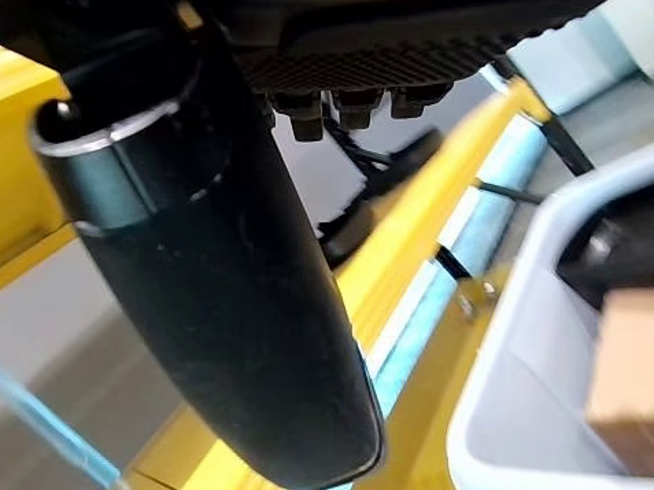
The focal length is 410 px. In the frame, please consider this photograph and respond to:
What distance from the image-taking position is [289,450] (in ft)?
0.269

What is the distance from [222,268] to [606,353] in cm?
45.7

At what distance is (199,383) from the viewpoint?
6.9 cm

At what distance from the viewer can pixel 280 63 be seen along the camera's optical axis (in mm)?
61

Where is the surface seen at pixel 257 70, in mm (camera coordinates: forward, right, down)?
(63, -11, -27)

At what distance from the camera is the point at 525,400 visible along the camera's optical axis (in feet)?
1.279

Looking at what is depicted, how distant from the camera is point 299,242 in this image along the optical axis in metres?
0.065

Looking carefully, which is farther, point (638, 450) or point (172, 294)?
point (638, 450)

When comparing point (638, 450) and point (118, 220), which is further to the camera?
point (638, 450)

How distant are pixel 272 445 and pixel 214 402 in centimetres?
1.7

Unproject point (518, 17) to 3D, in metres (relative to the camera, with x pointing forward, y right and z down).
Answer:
(0.053, 0.024, -0.029)

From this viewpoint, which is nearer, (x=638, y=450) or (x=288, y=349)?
(x=288, y=349)

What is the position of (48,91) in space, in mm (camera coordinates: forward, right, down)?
(399, -275, -152)

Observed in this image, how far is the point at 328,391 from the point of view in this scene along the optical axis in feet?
0.253

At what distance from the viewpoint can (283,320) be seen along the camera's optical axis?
0.217 ft

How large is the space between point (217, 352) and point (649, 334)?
1.466ft

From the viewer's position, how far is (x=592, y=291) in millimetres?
456

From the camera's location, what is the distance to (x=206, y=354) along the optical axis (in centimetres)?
6.5

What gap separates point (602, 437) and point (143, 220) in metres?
0.450

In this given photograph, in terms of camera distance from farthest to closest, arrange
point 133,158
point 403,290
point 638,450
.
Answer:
point 403,290
point 638,450
point 133,158

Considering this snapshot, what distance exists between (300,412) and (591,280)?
1.527ft

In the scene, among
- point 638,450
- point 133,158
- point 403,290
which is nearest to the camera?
point 133,158
